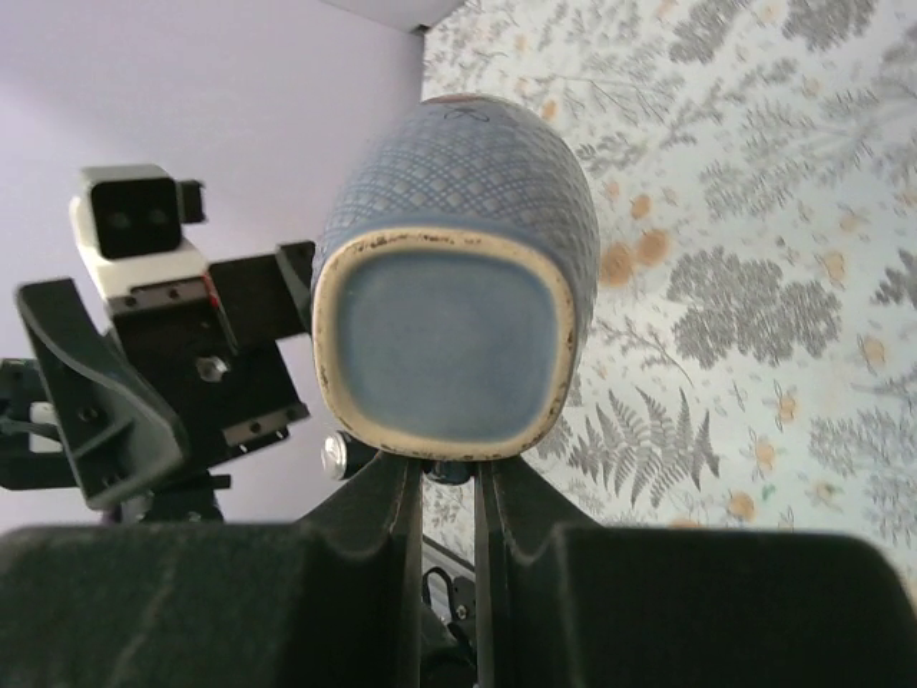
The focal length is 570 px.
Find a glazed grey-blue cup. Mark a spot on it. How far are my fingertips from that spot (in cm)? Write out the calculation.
Where the fingertips would meet: at (453, 422), depth ~ 14.9 cm
Glazed grey-blue cup: at (456, 258), depth ~ 8.7 cm
Ahead = object depth - fingertip depth = 8.7 - 14.9 = -6.2 cm
Right of the fingertips ~ 0.1 cm
Down from the fingertips ~ -3.3 cm
Distance = sqrt(ahead**2 + right**2 + down**2) = sqrt((-6.2)**2 + 0.1**2 + (-3.3)**2) = 7.0 cm
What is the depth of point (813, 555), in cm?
3.3
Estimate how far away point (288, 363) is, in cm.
77.1
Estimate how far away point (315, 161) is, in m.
0.785
